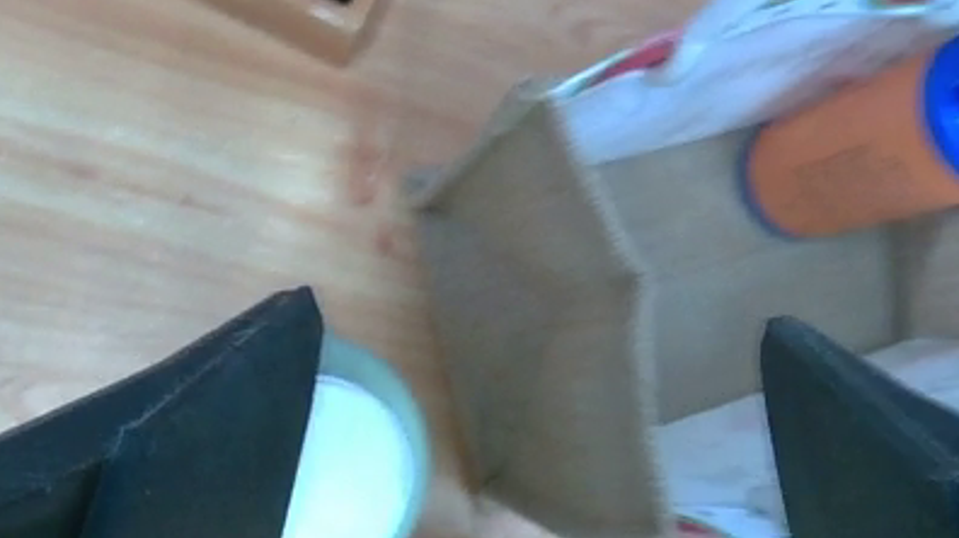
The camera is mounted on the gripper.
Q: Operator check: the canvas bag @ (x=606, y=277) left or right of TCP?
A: Right.
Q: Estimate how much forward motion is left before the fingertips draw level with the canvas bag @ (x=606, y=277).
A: About 2.6 in, forward only.
